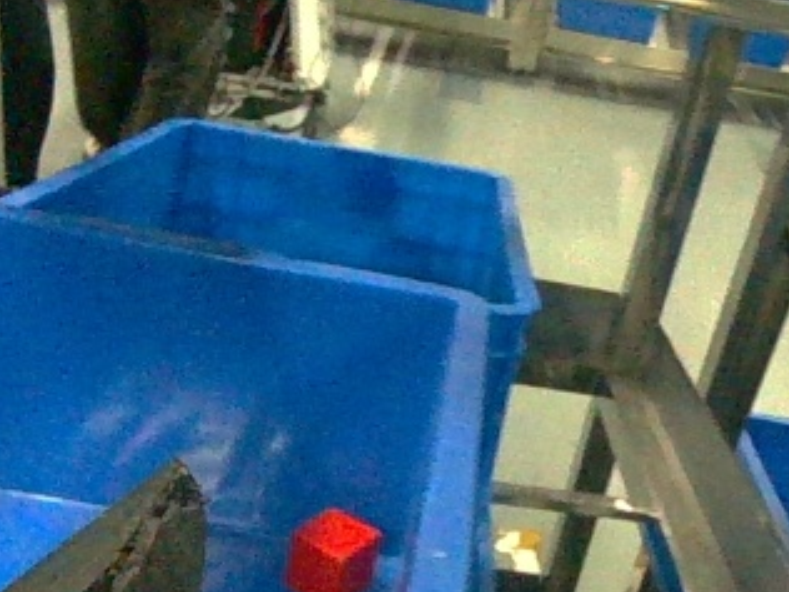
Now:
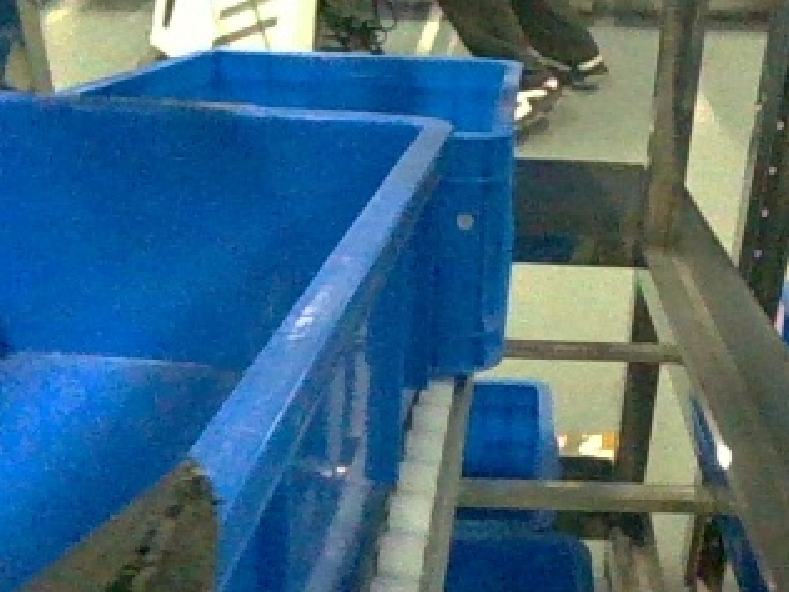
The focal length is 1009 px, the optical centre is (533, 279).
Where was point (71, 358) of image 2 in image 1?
[17, 497]
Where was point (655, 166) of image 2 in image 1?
[631, 299]
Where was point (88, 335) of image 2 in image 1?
[40, 471]
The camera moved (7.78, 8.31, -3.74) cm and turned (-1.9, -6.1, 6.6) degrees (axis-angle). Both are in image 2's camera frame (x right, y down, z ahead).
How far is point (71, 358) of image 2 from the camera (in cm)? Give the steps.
Match in image 1: (17, 497)
Lens distortion: small
Without the rotation = (17, 497) rotated by (1.9, 6.1, -6.6) degrees = (173, 502)
Disparity in y = 502 - 358 = 144 px
Pixels from centre = 502 - 279 = 223 px
Depth = (focal length · move down - pixels from centre · move ahead) / disparity = (1009 · 8.31 - 223 · (-3.74)) / 144 = (8384.79 - (-834.02)) / 144 = 9218.81 / 144 = 64.0 cm
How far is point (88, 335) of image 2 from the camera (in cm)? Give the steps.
Match in image 1: (40, 471)
Lens distortion: small
Without the rotation = (40, 471) rotated by (1.9, 6.1, -6.6) degrees = (191, 476)
Disparity in y = 476 - 335 = 141 px
Pixels from centre = 476 - 279 = 197 px
Depth = (focal length · move down - pixels from centre · move ahead) / disparity = (1009 · 8.31 - 197 · (-3.74)) / 141 = (8384.79 - (-736.78)) / 141 = 9121.57 / 141 = 64.7 cm
